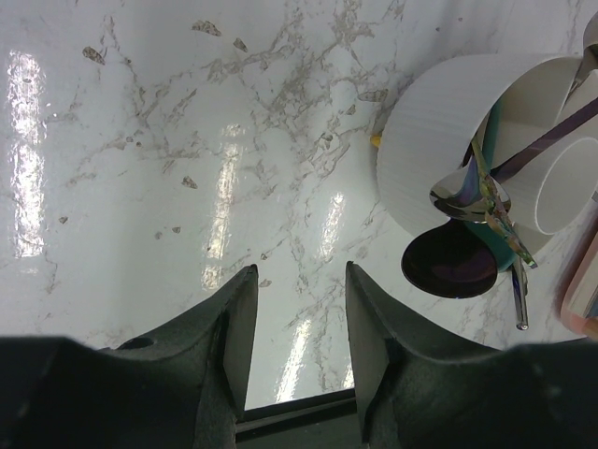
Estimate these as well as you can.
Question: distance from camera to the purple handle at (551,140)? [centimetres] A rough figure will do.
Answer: 18

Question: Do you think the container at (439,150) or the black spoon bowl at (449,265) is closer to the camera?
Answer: black spoon bowl

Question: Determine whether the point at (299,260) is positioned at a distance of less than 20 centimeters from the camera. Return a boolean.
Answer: false

